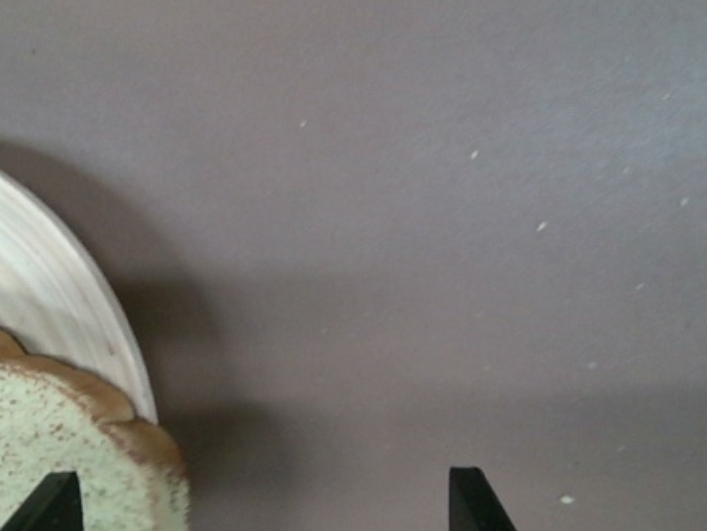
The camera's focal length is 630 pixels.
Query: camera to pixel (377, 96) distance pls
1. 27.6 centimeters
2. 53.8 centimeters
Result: 1
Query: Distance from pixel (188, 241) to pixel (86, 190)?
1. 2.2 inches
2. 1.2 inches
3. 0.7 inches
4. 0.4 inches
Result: 1
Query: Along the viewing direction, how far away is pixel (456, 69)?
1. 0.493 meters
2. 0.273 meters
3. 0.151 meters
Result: 2
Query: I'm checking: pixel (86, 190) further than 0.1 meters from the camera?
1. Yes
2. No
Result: 1
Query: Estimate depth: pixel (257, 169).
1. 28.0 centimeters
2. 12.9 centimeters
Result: 1
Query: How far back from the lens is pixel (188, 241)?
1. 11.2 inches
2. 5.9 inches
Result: 1
